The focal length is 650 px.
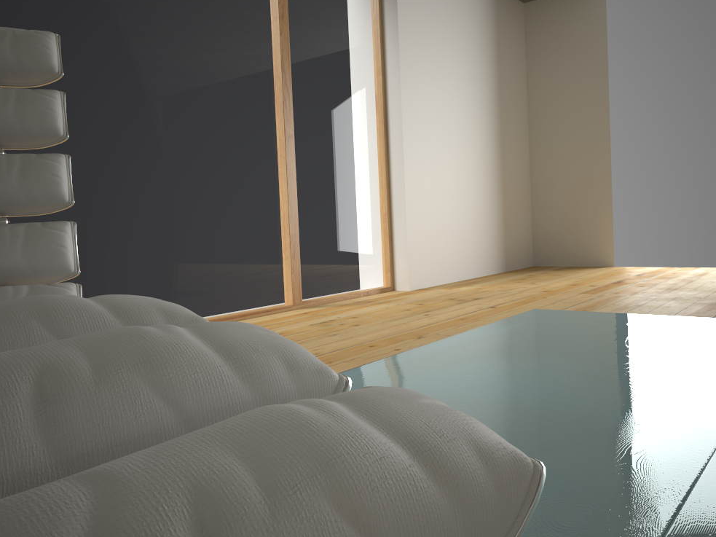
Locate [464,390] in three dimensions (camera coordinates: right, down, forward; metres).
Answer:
(0.30, 0.34, 1.84)

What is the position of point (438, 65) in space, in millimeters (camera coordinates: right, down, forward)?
(599, -1499, 4732)

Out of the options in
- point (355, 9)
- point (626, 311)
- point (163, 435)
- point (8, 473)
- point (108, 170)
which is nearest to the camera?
point (8, 473)

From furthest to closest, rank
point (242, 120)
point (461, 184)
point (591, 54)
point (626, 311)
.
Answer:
point (591, 54), point (461, 184), point (242, 120), point (626, 311)

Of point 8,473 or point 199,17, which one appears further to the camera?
point 199,17

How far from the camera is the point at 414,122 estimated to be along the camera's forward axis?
14.7 ft

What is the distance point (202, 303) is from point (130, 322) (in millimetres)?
2766

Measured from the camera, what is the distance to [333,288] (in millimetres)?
4046

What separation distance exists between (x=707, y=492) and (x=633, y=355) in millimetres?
1107

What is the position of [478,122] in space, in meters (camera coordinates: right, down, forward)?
(0.99, -1.19, 5.23)

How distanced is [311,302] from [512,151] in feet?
9.18

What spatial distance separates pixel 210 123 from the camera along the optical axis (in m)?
3.27

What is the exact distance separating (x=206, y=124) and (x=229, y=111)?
0.17m

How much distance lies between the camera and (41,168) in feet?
4.45

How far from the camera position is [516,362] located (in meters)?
2.16

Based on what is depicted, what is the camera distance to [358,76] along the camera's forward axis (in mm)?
4221

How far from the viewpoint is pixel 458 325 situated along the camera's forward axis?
9.67 feet

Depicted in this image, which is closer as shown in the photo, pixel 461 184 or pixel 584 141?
pixel 461 184

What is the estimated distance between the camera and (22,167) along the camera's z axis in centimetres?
134

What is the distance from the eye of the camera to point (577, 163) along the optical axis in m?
5.75

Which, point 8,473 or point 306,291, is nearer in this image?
point 8,473

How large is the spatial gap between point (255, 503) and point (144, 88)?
9.89 feet

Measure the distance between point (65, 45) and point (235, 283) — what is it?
4.55 ft
